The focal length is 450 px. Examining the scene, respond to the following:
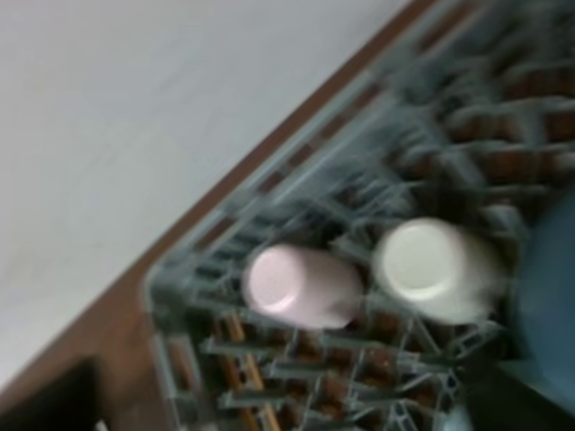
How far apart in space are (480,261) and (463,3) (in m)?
0.217

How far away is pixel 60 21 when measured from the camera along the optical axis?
0.377m

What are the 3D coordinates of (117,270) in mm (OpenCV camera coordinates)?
(-251, 82, 651)

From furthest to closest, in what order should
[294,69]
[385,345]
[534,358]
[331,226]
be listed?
[294,69]
[331,226]
[385,345]
[534,358]

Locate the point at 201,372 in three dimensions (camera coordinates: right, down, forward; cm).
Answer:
(-8.7, 15.9, 45.0)

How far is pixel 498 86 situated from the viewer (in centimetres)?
39.5

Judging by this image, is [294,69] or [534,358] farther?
[294,69]

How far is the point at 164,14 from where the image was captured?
0.406 metres

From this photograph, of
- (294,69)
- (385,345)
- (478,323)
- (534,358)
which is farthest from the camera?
(294,69)

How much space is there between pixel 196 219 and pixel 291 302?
0.287 meters

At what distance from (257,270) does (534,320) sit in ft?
0.670

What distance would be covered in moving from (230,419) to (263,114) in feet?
1.116

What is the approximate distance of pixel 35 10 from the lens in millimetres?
364

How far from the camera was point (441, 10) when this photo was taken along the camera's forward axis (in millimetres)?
374

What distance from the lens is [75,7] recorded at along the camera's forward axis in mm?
374

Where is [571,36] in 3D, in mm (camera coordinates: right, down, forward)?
(225, -142, 364)

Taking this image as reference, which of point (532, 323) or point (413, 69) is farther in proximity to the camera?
point (413, 69)

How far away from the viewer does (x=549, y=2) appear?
36.9cm

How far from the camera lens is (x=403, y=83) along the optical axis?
0.406 metres

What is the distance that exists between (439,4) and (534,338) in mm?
269

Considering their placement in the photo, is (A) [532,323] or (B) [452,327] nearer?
(A) [532,323]

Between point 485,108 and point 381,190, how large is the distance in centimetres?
11.4

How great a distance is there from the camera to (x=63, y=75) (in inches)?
16.20
